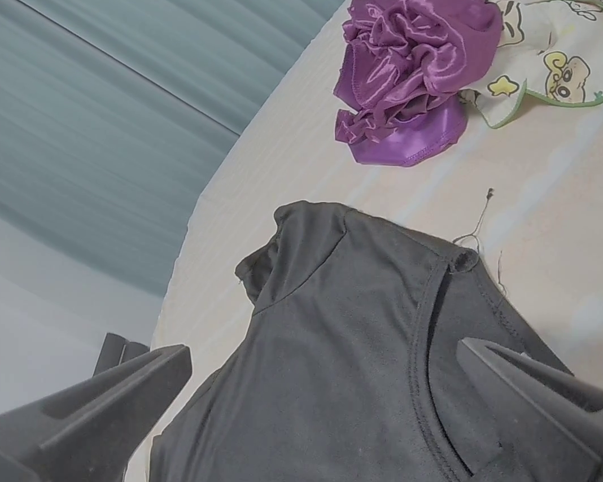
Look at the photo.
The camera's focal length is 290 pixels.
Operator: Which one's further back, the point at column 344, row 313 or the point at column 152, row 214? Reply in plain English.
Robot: I think the point at column 152, row 214.
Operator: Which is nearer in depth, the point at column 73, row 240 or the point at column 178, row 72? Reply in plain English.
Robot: Looks like the point at column 178, row 72.
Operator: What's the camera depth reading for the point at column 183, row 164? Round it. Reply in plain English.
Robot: I'd estimate 1.7 m.
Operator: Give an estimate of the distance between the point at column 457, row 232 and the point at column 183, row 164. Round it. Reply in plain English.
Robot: 1.8 m
